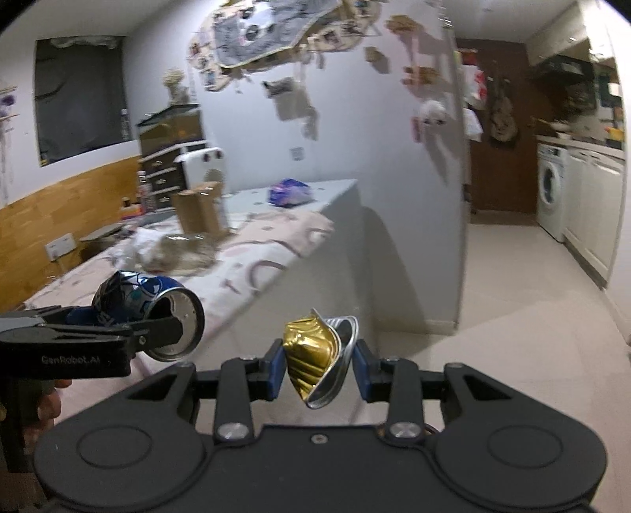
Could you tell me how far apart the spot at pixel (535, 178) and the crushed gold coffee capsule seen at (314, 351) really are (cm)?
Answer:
345.8 centimetres
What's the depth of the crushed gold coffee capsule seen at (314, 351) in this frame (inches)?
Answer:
5.1 inches
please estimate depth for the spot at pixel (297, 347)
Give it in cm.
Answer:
13.1 centimetres
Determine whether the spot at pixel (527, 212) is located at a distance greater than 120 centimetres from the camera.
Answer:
yep
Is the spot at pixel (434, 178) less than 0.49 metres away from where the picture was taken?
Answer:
nope
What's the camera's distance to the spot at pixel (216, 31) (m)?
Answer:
0.991 metres
